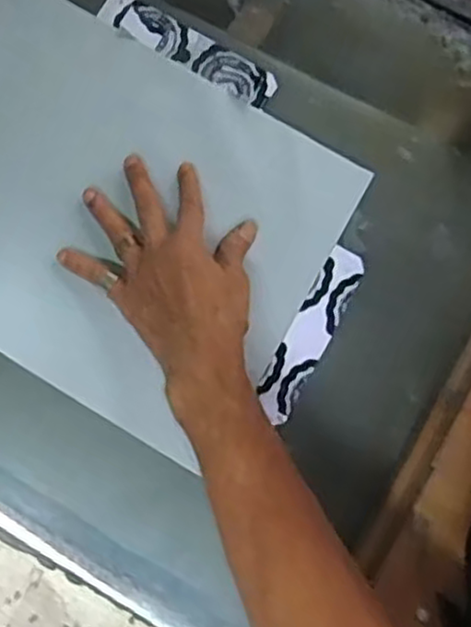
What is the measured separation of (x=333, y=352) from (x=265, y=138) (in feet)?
0.580

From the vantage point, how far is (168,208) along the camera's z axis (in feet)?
1.752

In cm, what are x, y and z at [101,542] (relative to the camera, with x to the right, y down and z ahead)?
(-9.9, 16.5, 52.4)

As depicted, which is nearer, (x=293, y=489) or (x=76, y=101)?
(x=293, y=489)

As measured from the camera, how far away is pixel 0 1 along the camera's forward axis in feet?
1.753

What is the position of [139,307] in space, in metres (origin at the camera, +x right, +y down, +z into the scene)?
(-0.069, -0.006, 0.490)

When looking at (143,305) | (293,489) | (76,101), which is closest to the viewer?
(293,489)

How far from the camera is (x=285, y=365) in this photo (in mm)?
540

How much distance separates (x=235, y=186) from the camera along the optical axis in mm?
547

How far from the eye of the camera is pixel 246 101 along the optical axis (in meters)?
0.550

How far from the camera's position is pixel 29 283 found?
0.535 m

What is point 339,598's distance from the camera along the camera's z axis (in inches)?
15.61

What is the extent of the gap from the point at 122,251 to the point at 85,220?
0.052 metres

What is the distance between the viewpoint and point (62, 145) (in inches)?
21.32

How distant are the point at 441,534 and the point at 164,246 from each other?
0.944ft

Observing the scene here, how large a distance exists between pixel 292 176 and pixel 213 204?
6.8 centimetres

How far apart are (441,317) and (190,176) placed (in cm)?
22.9

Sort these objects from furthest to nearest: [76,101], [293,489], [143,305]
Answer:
[76,101] > [143,305] > [293,489]

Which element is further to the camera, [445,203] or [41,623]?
[445,203]

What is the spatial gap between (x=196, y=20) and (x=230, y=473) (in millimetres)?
393

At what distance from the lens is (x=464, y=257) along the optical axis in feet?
1.845

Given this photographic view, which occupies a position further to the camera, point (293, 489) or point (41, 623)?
point (41, 623)

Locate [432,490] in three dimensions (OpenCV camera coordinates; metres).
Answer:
(0.142, 0.125, 0.537)
